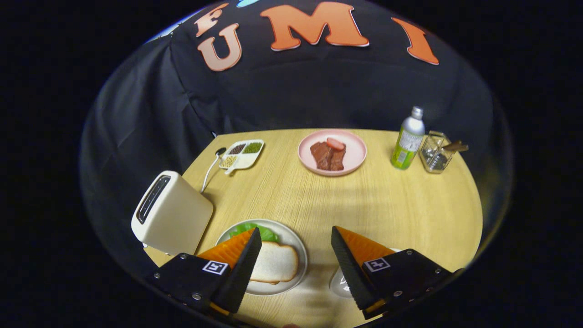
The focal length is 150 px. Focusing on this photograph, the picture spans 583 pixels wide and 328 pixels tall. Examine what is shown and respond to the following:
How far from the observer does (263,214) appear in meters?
0.334

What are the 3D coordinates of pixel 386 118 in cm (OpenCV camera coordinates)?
(34.6, -22.5, 46.4)

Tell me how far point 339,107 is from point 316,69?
19.0 cm

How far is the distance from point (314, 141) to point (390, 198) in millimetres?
316

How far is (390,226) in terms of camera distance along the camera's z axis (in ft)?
0.788

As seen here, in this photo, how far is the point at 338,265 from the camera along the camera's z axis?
215mm

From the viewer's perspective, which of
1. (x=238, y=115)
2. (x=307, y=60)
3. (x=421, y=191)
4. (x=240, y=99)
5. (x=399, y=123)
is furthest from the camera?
(x=238, y=115)

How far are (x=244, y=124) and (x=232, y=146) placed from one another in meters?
0.298

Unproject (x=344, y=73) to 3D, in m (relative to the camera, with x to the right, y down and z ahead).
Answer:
(0.167, -0.378, 0.385)

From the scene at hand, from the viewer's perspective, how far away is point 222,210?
1.174 ft

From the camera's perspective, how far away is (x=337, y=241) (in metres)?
0.118

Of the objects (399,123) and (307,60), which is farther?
(399,123)

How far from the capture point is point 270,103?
2.008ft

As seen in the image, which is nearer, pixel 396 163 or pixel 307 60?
pixel 396 163

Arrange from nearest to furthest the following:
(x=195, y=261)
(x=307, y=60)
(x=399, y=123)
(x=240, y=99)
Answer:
(x=195, y=261)
(x=307, y=60)
(x=399, y=123)
(x=240, y=99)

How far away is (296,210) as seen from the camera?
0.328 m

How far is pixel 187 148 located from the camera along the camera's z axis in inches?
32.12

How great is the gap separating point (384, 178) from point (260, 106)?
63.2 cm

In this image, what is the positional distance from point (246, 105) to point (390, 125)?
0.683m

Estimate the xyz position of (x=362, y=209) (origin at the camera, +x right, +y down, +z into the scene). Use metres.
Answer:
(0.145, 0.098, 0.291)

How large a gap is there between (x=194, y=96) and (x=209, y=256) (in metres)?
1.052

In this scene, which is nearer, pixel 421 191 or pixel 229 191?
pixel 421 191

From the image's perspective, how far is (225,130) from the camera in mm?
936
